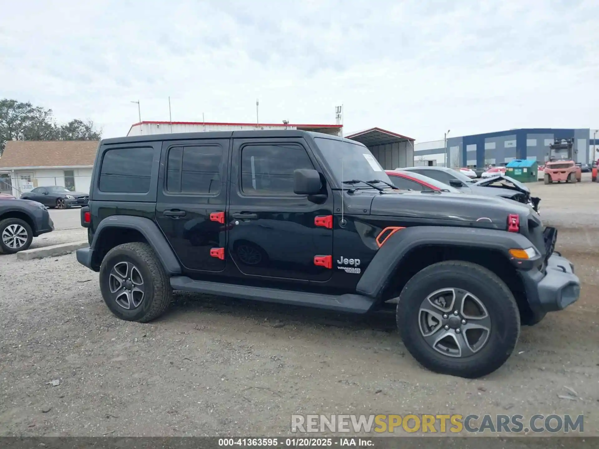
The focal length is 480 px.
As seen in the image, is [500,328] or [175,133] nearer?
[500,328]

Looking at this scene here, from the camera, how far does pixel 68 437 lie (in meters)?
3.01

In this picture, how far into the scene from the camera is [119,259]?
511cm

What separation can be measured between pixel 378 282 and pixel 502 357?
1.05m

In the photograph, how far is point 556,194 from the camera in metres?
20.7

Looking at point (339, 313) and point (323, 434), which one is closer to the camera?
point (323, 434)

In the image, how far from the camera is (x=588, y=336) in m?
4.40

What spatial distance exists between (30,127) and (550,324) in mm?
64976

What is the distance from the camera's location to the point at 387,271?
388cm

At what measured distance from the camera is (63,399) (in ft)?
11.5

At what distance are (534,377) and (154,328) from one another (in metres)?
3.49

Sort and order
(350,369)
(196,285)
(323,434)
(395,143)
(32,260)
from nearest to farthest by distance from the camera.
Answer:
(323,434) < (350,369) < (196,285) < (32,260) < (395,143)

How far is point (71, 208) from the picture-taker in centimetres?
2505

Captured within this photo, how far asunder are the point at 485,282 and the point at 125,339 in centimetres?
329

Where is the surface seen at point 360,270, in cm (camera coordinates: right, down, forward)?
(51, 39, 406)

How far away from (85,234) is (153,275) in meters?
8.51

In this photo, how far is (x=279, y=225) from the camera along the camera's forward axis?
436 cm

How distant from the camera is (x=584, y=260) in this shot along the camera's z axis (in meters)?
7.37

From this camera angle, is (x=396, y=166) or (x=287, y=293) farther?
(x=396, y=166)

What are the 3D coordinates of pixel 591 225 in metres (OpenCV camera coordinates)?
(6.32, 0.03, 10.46)

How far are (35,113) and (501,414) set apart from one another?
6649cm

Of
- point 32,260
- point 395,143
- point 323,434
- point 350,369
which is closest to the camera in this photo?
point 323,434

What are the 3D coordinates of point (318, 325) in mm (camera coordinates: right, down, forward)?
(189, 1026, 4934)
